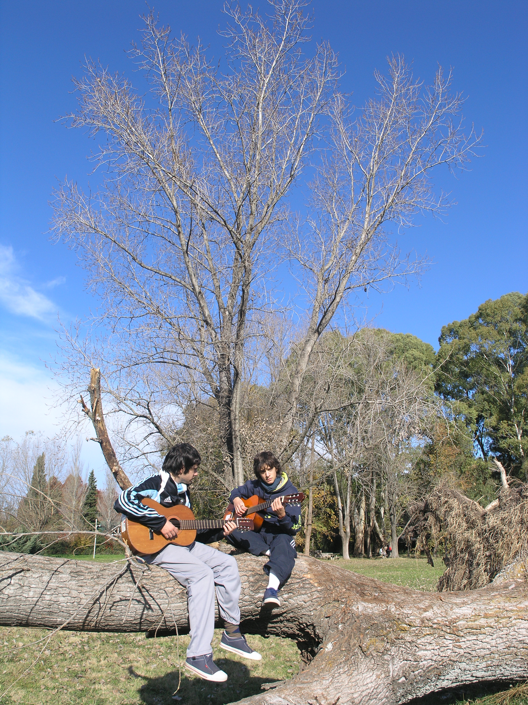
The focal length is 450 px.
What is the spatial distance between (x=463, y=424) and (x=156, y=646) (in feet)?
64.9

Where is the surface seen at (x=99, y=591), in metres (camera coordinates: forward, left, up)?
(3.39, 1.23, -1.78)

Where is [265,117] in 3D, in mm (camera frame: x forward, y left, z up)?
(8891, -23, 4589)

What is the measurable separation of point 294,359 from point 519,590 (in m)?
10.9

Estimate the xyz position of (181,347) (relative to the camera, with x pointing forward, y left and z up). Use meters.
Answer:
(8.63, 1.56, 0.10)

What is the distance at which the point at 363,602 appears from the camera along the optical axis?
374cm

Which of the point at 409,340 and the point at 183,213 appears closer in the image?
the point at 183,213

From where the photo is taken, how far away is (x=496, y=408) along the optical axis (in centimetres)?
2520

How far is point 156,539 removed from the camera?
3424 millimetres

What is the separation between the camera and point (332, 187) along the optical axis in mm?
10062

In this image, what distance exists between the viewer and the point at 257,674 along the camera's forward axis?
573cm

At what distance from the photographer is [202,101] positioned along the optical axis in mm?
8445

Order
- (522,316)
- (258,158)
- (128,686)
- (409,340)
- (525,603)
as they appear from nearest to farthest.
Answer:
(525,603)
(128,686)
(258,158)
(522,316)
(409,340)

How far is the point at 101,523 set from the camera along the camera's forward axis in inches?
185

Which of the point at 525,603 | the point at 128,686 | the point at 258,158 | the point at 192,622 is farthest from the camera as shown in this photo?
the point at 258,158

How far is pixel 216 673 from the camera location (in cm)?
298

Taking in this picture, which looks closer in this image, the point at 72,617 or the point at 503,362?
the point at 72,617

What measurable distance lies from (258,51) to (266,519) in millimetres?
8515

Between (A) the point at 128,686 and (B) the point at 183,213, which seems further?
(B) the point at 183,213

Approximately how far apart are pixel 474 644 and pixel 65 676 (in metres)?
4.78

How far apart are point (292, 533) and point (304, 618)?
2.22 feet

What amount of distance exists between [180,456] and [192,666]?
142cm

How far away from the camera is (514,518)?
5.47 meters
